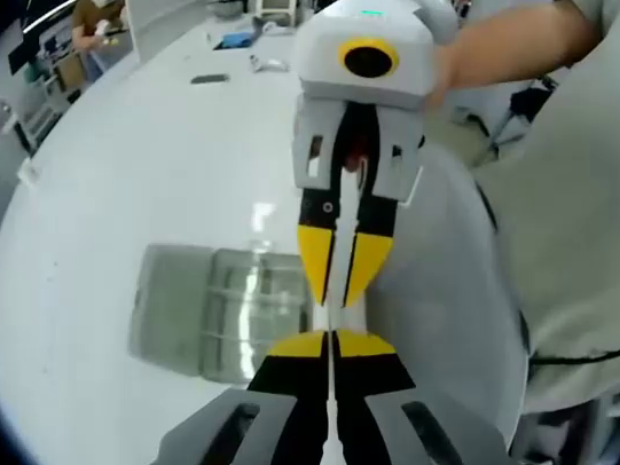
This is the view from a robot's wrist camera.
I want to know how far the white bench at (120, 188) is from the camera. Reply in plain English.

37.3 centimeters from the camera.

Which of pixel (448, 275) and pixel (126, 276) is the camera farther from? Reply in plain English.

Farther: pixel (126, 276)

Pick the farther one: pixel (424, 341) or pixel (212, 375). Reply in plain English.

Pixel (424, 341) lies farther out.

